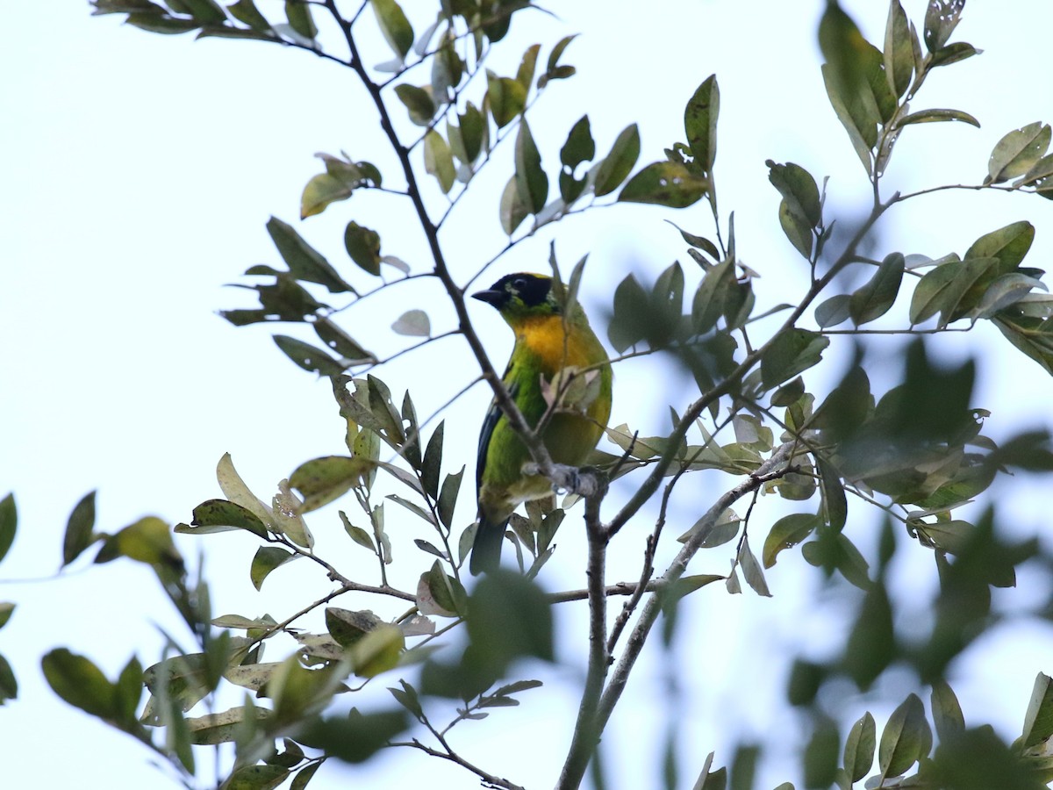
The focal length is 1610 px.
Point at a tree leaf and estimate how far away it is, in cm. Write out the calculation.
Location: (704, 123)
Endpoints: (701, 170), (706, 77)
Size in the image = √((706 − 701)² + (170 − 77)²) = 93 px
Real size ≈ 5.0 cm
Depth = focal length × real size ÷ size in the image = 1610 × 5.0 ÷ 93 = 86.6 cm
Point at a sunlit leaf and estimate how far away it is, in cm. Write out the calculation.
Location: (618, 161)
Endpoints: (598, 196), (637, 128)
Size in the image = √((637 − 598)² + (196 − 128)²) = 78 px
Real size ≈ 3.7 cm
Depth = focal length × real size ÷ size in the image = 1610 × 3.7 ÷ 78 = 76.4 cm
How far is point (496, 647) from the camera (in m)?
0.538
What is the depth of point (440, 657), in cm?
55.4
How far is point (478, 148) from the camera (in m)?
0.770
